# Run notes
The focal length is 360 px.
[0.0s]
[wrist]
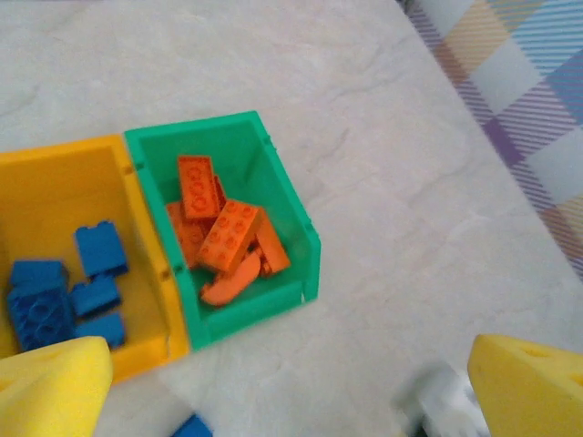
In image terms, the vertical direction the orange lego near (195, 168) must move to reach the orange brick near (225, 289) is down.
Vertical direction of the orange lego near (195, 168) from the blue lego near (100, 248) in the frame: up
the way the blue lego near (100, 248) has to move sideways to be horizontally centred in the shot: right.
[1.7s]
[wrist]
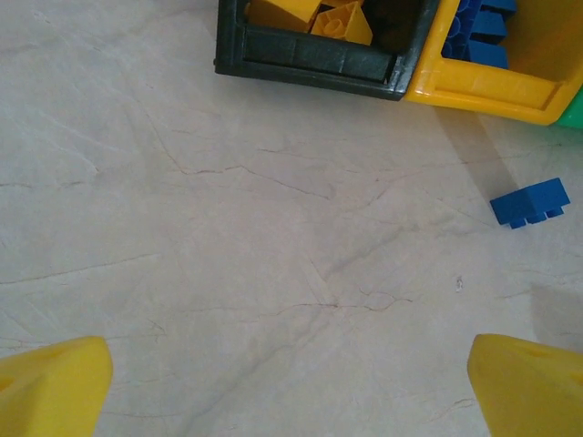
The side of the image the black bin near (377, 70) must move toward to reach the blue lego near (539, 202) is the right.
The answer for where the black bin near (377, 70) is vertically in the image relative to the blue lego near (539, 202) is up.
